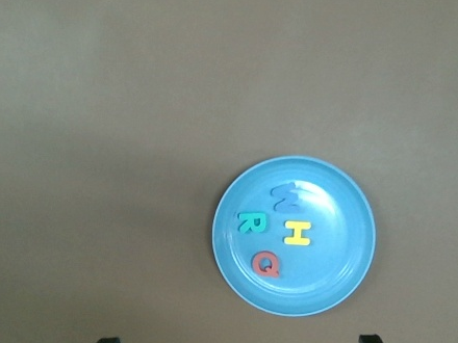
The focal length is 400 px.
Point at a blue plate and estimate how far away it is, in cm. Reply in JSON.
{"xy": [294, 229], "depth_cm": 50.3}
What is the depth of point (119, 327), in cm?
53.3
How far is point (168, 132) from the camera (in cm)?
51.1
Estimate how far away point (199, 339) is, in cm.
52.8
